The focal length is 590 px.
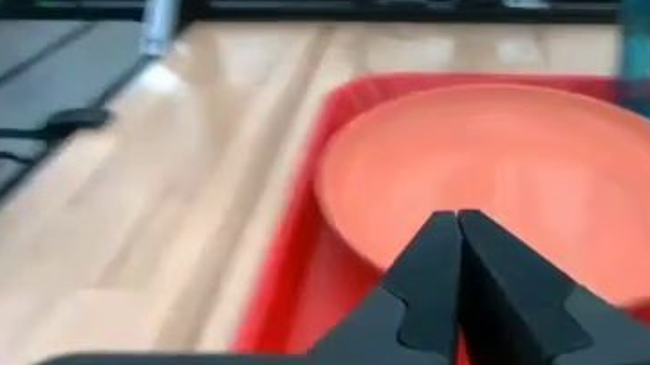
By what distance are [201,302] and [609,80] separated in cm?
38.2

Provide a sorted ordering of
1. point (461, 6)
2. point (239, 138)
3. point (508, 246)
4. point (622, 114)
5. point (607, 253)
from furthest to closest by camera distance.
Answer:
point (461, 6) → point (239, 138) → point (622, 114) → point (607, 253) → point (508, 246)

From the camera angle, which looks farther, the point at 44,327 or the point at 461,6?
the point at 461,6

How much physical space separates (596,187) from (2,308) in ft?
1.204

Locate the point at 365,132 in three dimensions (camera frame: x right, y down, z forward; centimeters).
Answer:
(3.0, -3.6, 41.8)

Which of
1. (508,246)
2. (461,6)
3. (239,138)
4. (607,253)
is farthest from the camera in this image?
(461,6)

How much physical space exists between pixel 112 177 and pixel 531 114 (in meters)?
0.320

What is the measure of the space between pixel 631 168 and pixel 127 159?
0.373 metres

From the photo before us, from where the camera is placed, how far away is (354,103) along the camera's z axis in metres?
0.505

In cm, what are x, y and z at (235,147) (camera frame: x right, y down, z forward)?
(-7.0, -2.9, 47.6)

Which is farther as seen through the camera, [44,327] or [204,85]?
[204,85]

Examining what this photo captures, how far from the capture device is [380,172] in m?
0.399

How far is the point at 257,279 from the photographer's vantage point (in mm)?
318

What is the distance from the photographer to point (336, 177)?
0.375 m

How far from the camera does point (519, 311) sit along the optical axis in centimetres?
6.6

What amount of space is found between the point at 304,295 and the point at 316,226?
0.183 ft

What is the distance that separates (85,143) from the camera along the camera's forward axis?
50.1cm

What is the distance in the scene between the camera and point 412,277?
0.251 feet

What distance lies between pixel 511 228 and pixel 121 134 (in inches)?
13.10

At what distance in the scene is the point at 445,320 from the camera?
0.213 ft

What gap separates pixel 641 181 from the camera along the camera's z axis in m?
0.366

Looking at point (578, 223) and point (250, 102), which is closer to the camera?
point (578, 223)

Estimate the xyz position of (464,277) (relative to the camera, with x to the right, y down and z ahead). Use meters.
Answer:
(0.021, 0.014, 0.085)
